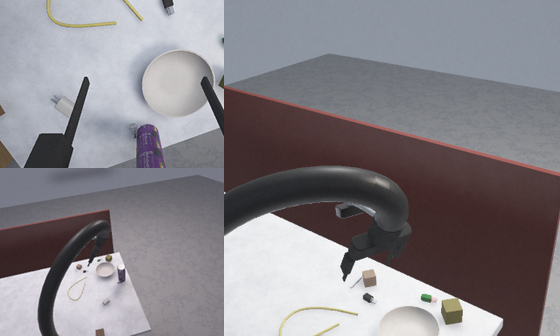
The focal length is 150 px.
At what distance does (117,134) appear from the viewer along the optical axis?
380 mm

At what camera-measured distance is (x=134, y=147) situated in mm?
385

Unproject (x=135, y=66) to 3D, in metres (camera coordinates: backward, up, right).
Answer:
(-0.314, 0.039, 0.054)

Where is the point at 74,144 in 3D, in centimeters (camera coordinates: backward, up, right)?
(-41.1, -15.0, -9.1)

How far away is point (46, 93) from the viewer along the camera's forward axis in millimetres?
374

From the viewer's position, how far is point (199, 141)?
127.5cm

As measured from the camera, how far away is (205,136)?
1.25 meters

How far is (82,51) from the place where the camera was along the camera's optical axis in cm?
32.4

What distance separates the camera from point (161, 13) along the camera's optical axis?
0.27 m

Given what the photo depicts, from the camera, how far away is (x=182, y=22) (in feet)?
0.88

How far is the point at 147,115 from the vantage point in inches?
13.76

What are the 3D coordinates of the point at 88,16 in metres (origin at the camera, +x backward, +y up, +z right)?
(-0.297, 0.138, -0.047)
